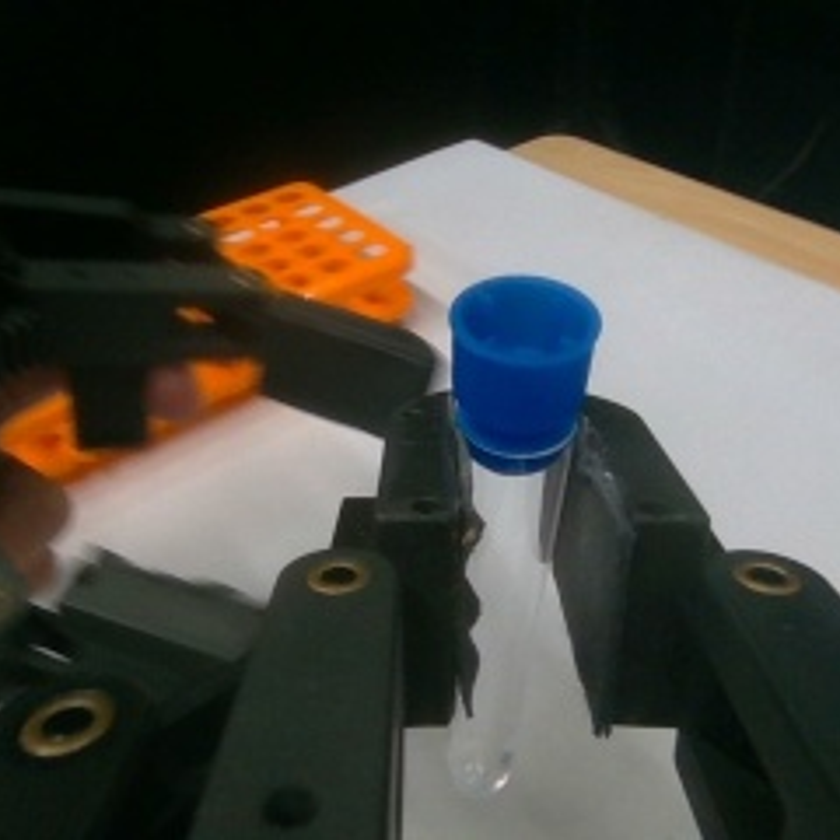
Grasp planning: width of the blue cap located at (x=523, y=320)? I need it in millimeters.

12 millimeters

